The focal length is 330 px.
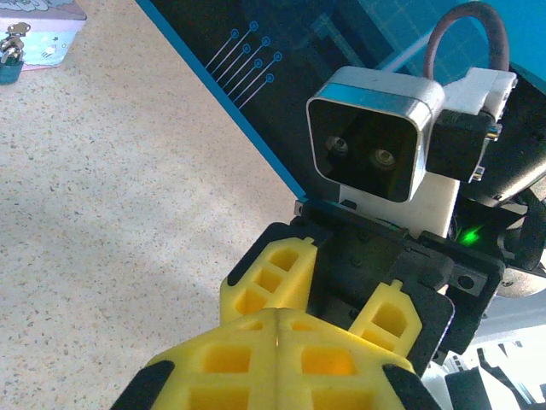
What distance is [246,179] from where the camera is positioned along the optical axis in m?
0.578

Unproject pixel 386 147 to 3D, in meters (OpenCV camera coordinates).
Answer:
(0.041, -0.020, 0.118)

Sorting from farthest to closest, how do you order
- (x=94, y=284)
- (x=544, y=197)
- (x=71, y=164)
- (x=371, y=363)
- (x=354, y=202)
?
1. (x=71, y=164)
2. (x=94, y=284)
3. (x=544, y=197)
4. (x=354, y=202)
5. (x=371, y=363)

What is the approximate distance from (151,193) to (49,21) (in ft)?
0.661

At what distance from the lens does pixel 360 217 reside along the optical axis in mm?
156

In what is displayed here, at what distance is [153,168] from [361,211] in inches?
13.27

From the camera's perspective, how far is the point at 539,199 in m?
0.195

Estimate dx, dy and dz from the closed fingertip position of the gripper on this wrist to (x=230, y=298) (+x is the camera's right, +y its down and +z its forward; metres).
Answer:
(-0.018, 0.002, 0.035)

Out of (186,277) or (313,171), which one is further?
(313,171)

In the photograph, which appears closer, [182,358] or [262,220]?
[182,358]

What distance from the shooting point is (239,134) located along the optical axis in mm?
641

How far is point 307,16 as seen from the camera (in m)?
0.602

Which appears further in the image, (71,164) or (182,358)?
(71,164)

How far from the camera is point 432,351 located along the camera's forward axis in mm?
106

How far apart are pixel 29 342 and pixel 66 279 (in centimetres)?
5.6

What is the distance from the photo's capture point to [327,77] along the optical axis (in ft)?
2.068

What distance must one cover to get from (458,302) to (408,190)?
0.058m

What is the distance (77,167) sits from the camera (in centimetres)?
35.1

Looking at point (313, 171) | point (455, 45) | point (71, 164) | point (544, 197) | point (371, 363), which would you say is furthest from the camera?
point (313, 171)

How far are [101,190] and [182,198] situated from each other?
10.6 cm

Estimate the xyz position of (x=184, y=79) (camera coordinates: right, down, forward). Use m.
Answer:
(-0.161, -0.229, 0.603)

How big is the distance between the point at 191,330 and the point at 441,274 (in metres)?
0.289

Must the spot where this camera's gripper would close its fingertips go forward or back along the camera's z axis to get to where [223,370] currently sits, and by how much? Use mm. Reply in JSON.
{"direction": "back", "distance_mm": 21}

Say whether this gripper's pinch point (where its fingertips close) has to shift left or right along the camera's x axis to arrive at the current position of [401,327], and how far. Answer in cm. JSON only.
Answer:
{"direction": "right", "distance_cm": 4.3}

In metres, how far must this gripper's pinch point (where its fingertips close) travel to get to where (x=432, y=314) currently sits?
0.058

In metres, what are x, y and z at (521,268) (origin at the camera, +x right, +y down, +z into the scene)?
(0.158, 0.041, 0.209)

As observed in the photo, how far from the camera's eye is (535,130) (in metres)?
0.154
